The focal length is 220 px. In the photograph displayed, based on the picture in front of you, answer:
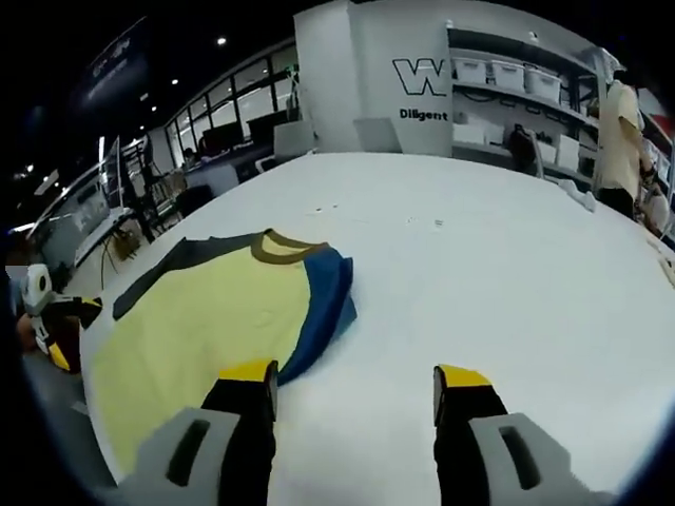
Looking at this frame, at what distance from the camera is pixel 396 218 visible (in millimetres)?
374

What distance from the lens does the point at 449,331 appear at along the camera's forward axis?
0.191 metres

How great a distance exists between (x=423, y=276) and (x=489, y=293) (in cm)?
8.4

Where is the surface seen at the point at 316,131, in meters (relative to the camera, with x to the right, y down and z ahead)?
(-0.380, -1.495, 2.161)

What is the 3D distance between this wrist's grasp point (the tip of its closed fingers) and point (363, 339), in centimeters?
7.1

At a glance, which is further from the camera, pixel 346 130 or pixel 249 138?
pixel 249 138

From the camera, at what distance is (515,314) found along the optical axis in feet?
0.621

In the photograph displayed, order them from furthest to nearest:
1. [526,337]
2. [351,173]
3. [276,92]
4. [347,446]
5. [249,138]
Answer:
[249,138] → [276,92] → [351,173] → [526,337] → [347,446]

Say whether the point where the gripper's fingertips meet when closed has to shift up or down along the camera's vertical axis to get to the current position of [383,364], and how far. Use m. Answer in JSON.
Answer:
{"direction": "down", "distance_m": 0.030}

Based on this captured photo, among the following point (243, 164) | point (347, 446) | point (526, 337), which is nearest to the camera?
point (347, 446)

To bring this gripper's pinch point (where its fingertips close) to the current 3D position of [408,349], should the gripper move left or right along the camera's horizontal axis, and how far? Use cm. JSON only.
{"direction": "right", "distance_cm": 4.0}

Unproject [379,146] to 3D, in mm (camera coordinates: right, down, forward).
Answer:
(245, -1018, 1714)

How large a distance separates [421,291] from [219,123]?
5.042 meters

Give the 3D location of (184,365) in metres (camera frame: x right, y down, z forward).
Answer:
(-0.178, 0.108, 0.170)

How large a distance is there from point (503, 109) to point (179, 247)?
8.803 ft

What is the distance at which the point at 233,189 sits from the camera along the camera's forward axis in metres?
0.695

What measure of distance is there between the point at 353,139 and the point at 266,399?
2451mm

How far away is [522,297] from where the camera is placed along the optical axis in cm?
20.4

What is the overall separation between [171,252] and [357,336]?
15.87 inches

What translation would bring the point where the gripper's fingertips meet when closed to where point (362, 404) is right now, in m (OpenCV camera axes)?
(-0.002, 0.054, 0.021)

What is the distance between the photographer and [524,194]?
1.477 ft

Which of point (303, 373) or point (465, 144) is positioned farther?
point (465, 144)

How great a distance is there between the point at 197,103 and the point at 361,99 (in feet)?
13.880

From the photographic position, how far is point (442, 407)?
0.070 meters

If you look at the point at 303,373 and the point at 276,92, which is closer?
the point at 303,373

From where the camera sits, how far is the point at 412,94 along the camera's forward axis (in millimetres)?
1793

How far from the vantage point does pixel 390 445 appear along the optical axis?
0.119 m
